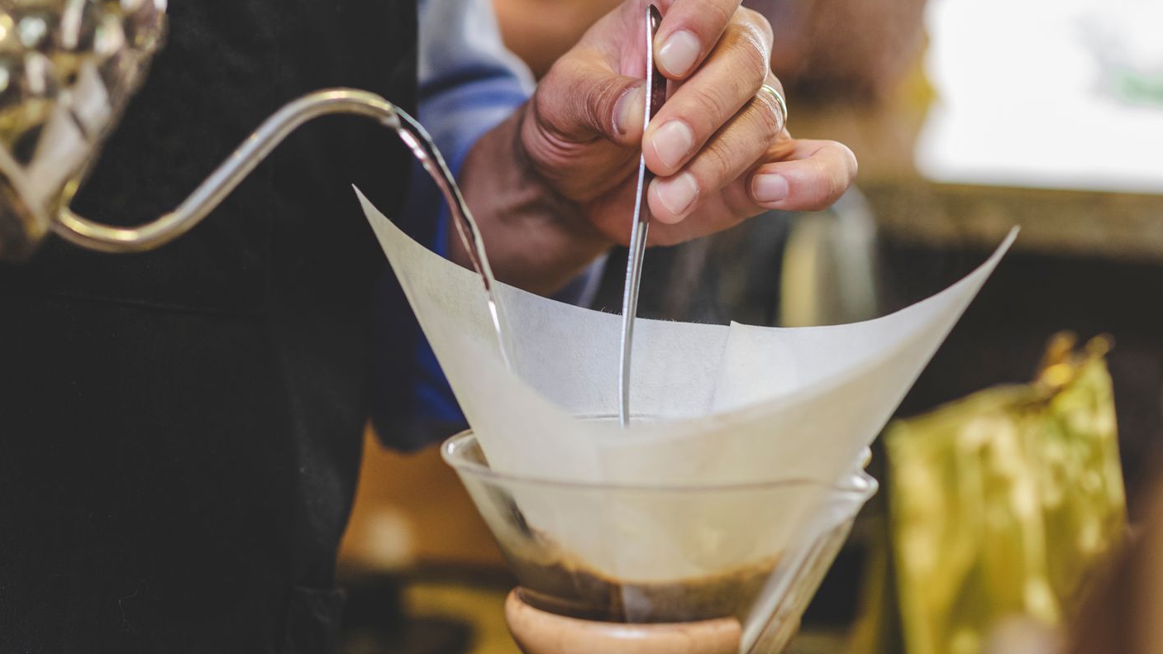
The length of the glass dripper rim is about 0.129 m.
